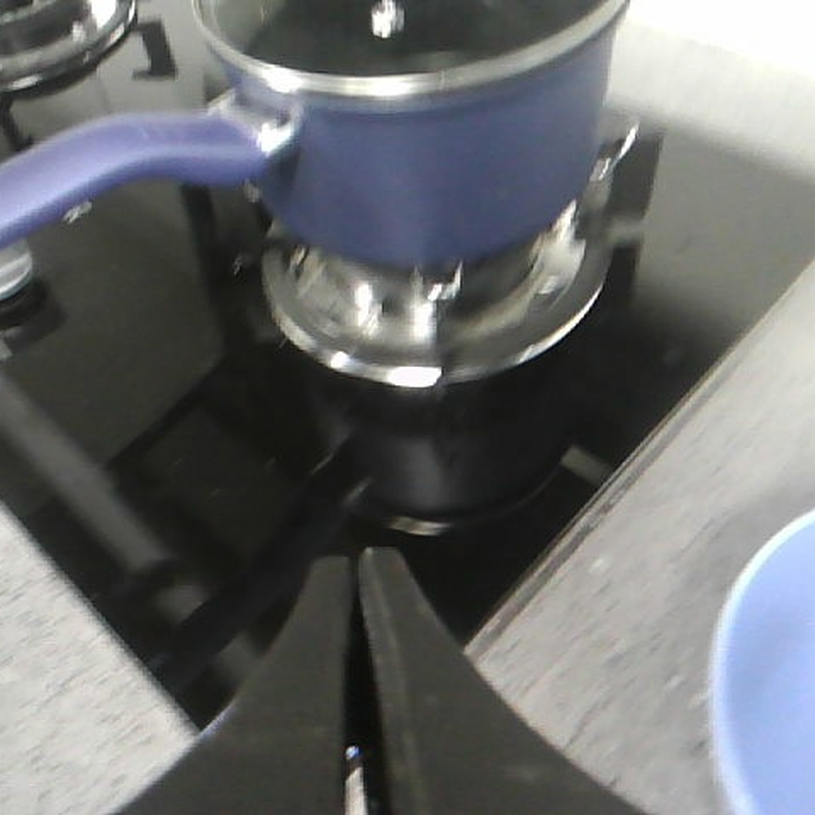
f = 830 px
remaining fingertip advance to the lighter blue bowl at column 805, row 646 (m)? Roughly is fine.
0.13 meters
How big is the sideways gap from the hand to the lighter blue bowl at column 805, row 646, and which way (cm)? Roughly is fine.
Right: 15 centimeters
